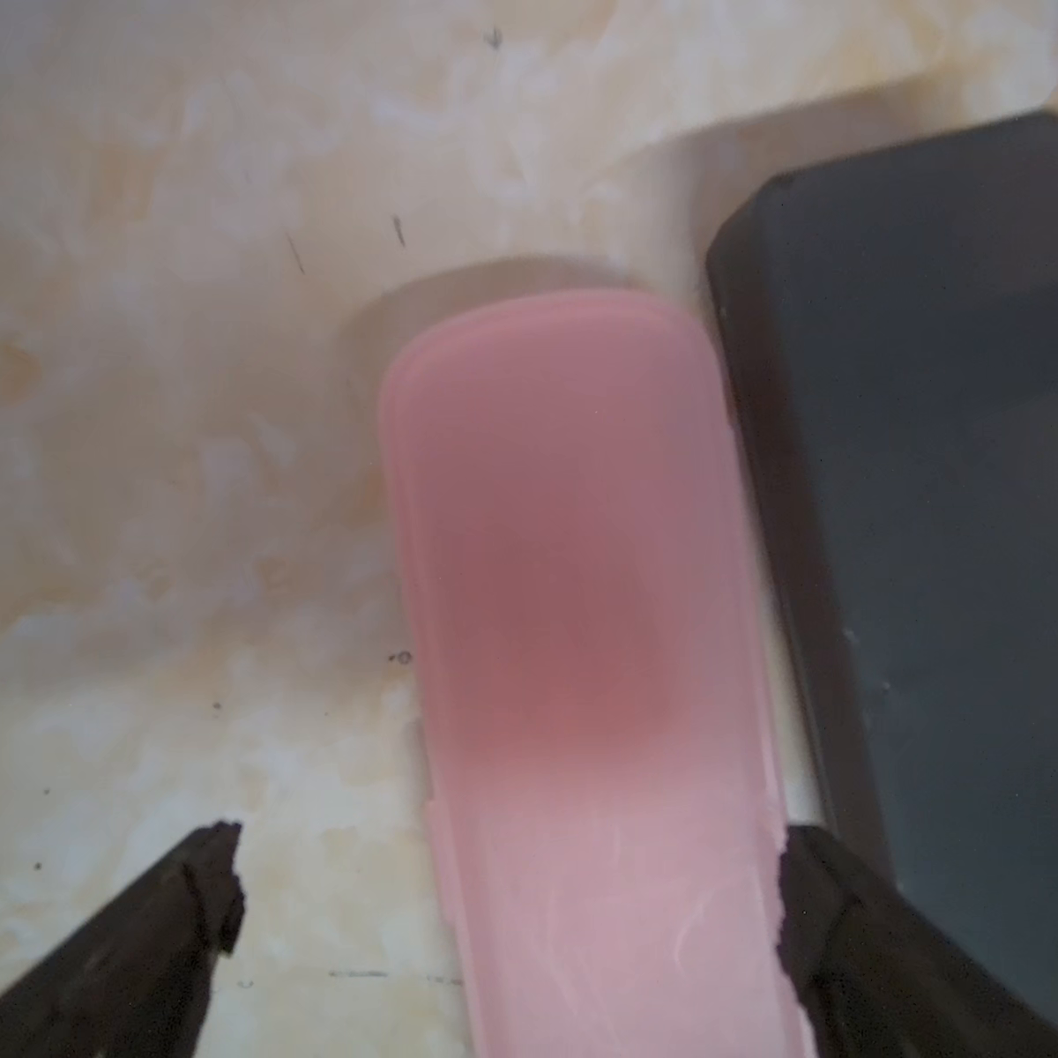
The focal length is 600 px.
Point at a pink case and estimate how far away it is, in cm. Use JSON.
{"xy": [608, 824], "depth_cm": 14.4}
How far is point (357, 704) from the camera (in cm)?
14.3
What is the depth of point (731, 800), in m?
0.145
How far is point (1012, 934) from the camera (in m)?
0.121
